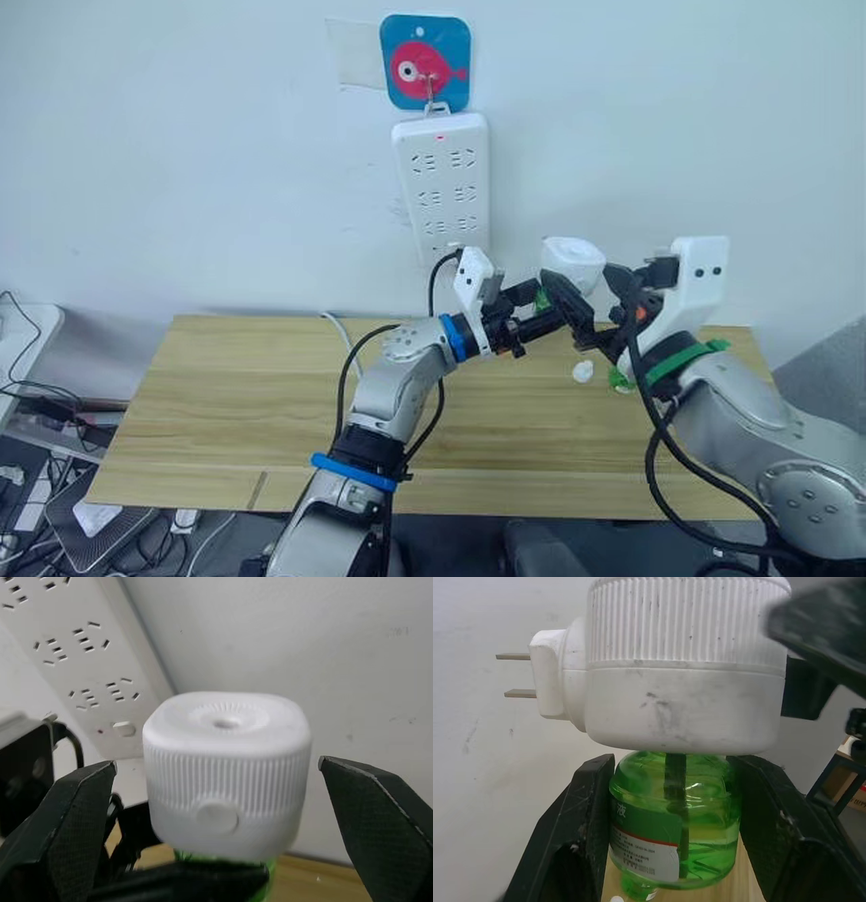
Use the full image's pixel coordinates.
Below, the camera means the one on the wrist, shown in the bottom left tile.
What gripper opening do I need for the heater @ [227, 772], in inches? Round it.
2
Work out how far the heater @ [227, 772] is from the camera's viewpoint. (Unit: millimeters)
88
